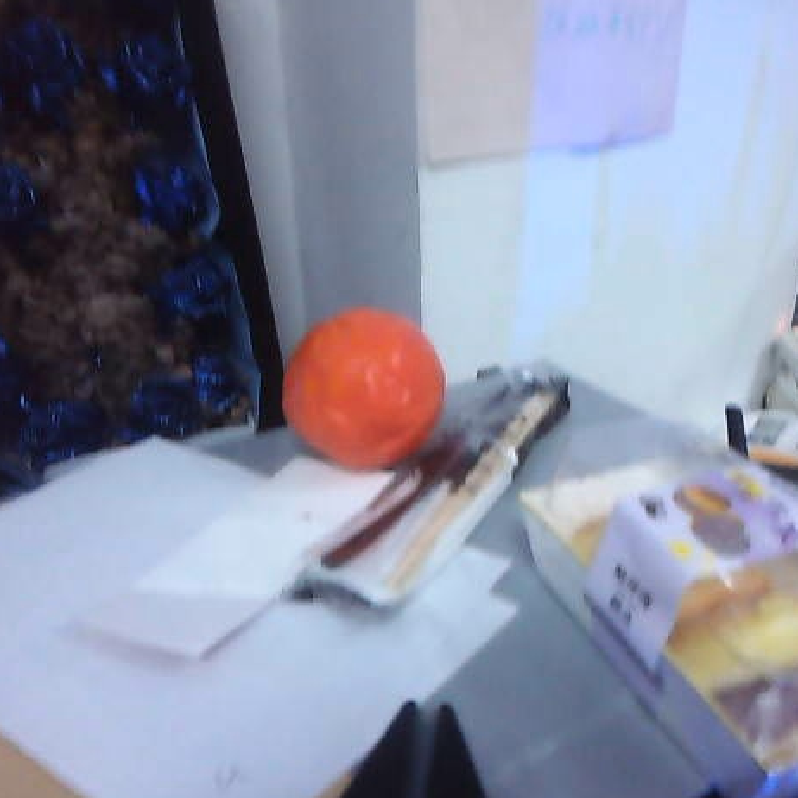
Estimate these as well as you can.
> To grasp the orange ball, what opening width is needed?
7.2 centimetres
